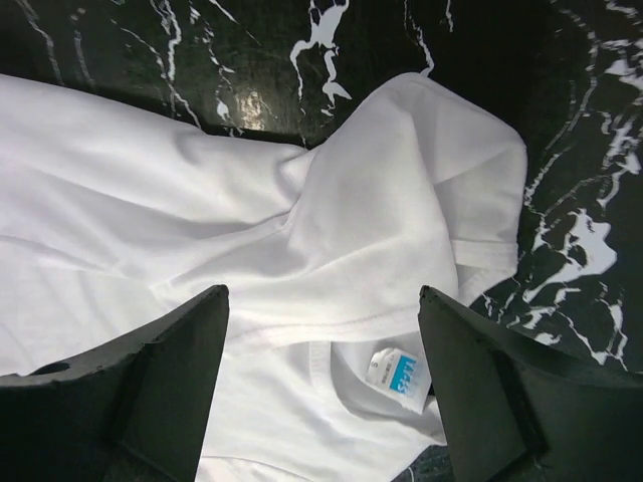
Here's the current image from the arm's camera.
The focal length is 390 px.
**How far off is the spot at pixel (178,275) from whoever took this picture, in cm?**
21.8

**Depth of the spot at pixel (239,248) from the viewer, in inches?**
8.2

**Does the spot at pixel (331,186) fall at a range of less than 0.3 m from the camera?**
Yes.

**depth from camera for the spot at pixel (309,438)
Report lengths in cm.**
31.9

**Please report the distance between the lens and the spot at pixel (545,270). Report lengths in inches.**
8.1

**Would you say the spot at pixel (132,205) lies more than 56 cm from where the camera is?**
No.

